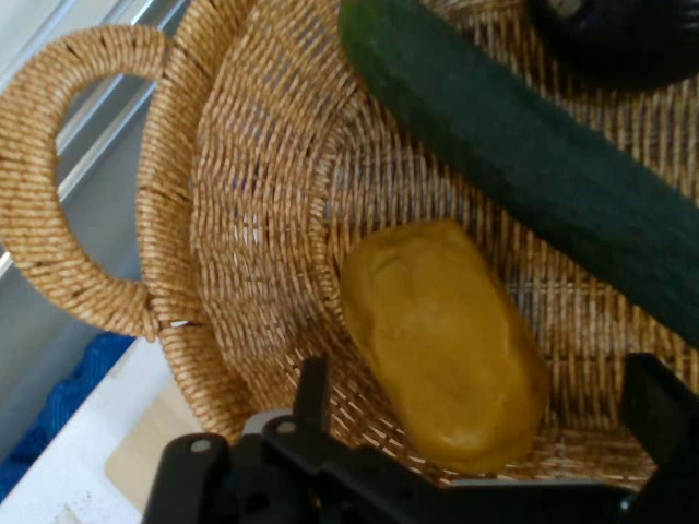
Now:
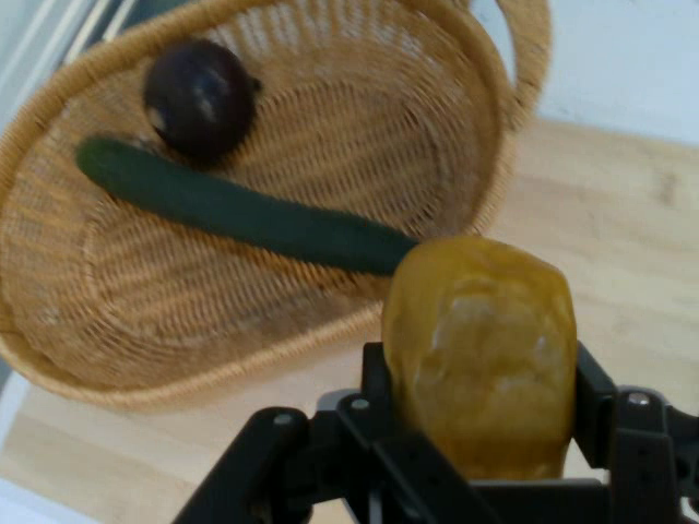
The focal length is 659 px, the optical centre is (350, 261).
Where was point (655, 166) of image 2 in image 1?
out of view
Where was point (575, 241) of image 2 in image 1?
out of view
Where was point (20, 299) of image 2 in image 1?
[211, 244]
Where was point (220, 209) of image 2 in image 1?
[643, 226]
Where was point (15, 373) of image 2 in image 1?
hidden
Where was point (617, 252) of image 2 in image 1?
out of view
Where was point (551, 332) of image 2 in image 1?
out of view
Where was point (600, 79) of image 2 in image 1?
out of view
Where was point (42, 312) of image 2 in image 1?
[237, 270]
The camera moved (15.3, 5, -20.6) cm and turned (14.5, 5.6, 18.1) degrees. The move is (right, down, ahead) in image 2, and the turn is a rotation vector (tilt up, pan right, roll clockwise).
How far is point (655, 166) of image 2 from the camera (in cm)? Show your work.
Same point in image 1: out of view, so can't triangulate
Estimated depth ≈ 42.5 cm
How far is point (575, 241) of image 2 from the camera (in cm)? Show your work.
Same point in image 1: out of view, so can't triangulate
Estimated depth ≈ 42.0 cm
